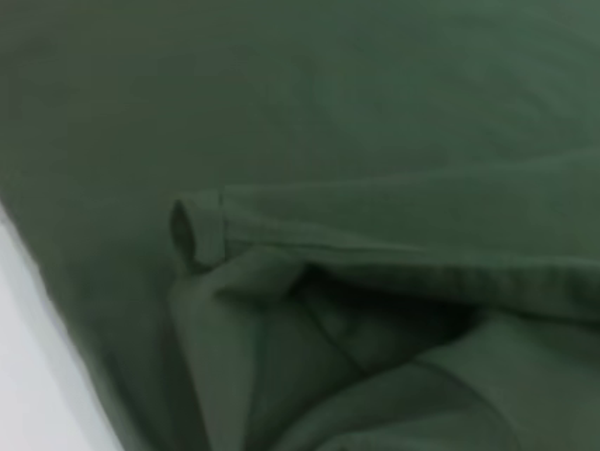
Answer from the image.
dist pixel column 179, row 82 to pixel column 65, row 181 (cm)	7
pixel column 377, row 7 camera range (cm)	40
pixel column 48, row 2 distance from viewpoint (cm)	37
depth order pixel column 20, row 165 vs pixel column 89, row 37 - farther	pixel column 89, row 37
pixel column 65, row 181 z distance from camera (cm)	30
